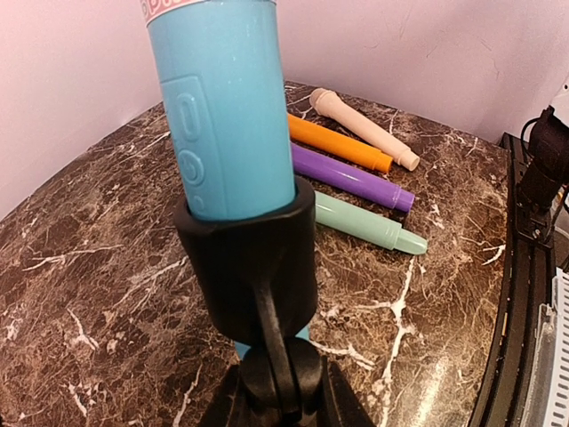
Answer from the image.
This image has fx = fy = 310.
Pixel x=319, y=75 is how far from the camera, in inches? ~26.8 in
Pixel x=474, y=45 is how far from the camera, in inches? ~17.4 in
Pixel x=47, y=14 is how far from the camera, in inches? ~13.6 in
Pixel x=61, y=87 is how far from the camera, in inches? ~17.2 in
